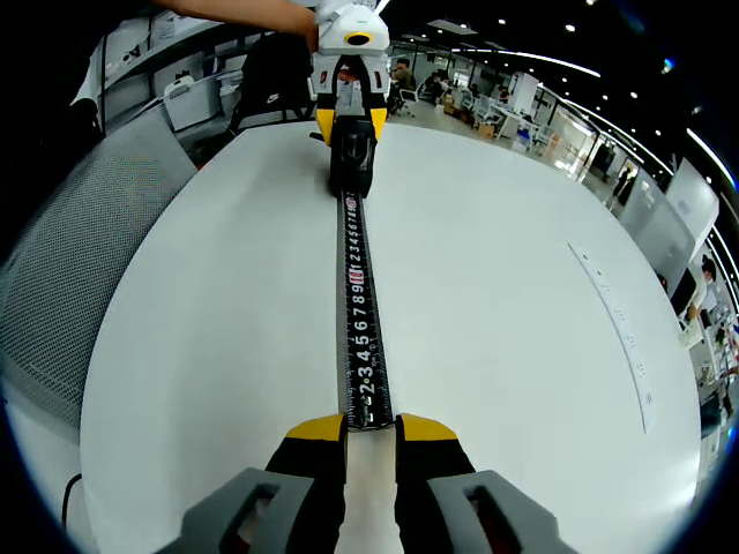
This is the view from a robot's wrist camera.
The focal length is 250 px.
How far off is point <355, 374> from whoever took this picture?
about 5.1 inches
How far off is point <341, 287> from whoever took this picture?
about 6.7 inches
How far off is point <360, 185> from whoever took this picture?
about 9.4 inches
